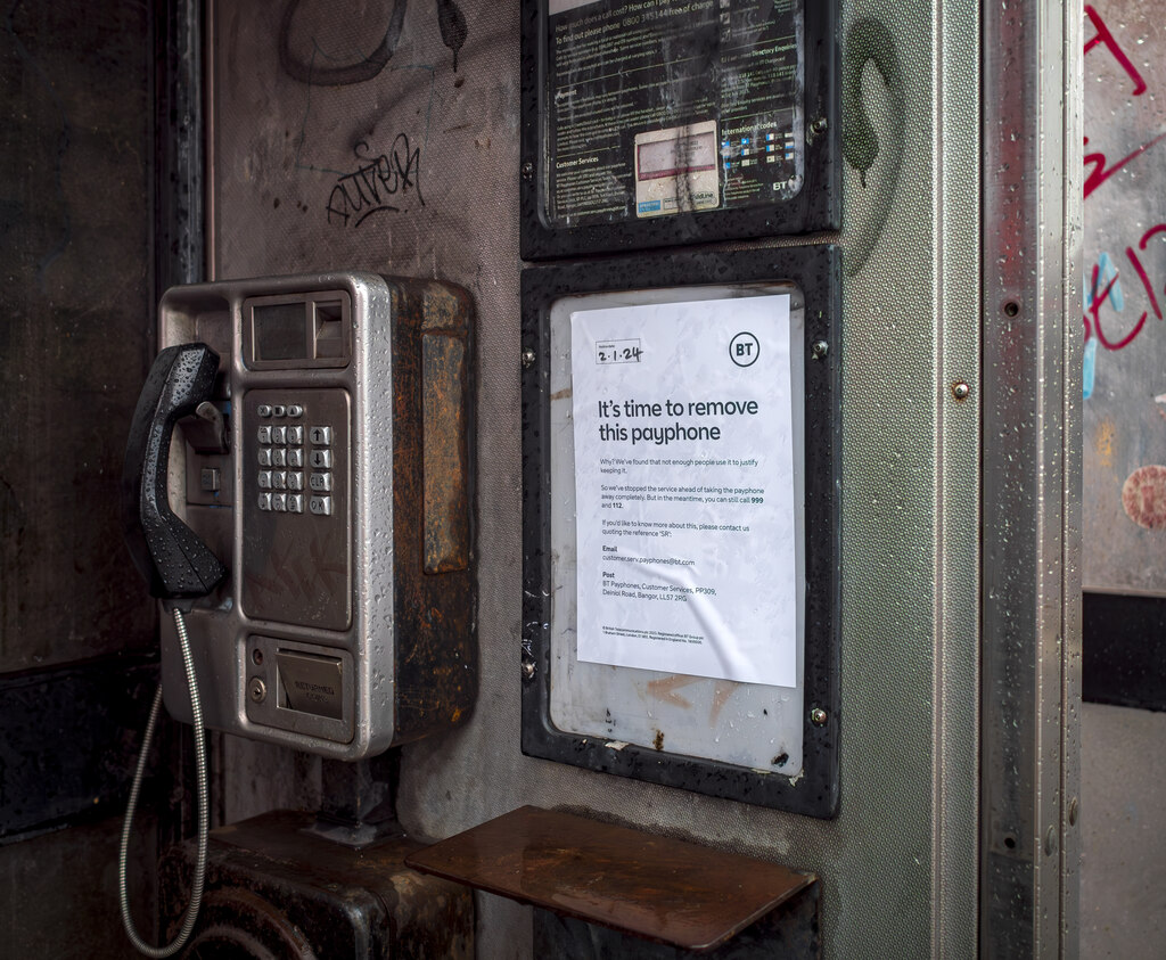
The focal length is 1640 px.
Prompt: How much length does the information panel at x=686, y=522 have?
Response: 1.4 ft.

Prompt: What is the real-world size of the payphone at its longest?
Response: 1.9 ft.

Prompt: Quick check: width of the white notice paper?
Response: 0.6 ft.

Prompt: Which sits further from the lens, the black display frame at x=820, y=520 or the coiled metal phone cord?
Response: The coiled metal phone cord.

